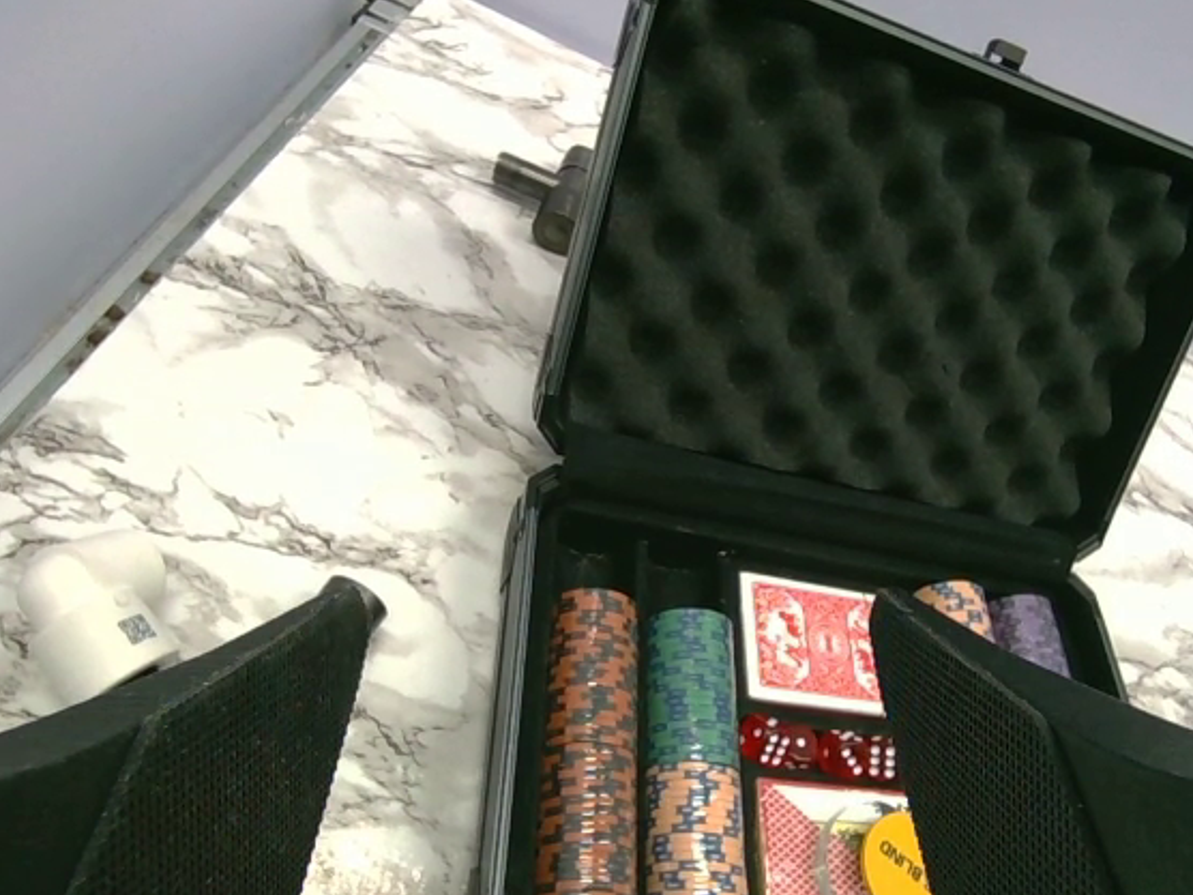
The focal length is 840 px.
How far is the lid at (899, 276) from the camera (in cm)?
38.4
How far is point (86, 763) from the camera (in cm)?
7.6
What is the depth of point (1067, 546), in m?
0.460
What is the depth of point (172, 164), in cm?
46.6
